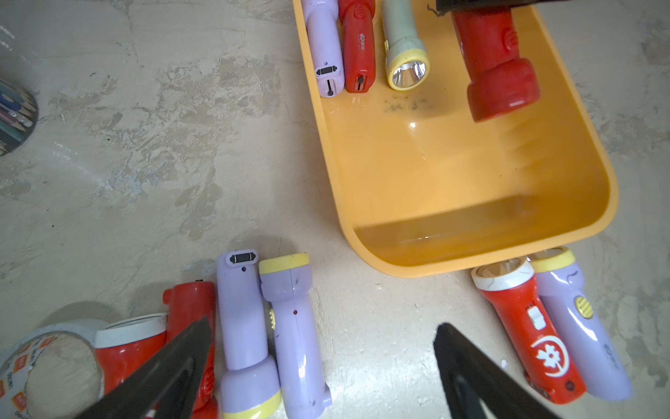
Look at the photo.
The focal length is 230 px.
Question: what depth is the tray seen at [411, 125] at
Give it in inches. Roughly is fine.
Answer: Roughly 11 inches.

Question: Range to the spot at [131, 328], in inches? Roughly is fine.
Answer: Roughly 7 inches.

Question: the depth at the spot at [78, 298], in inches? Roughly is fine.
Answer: Roughly 8 inches.

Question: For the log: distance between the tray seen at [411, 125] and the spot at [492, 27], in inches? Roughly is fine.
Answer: Roughly 4 inches.

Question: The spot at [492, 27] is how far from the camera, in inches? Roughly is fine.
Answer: Roughly 7 inches.

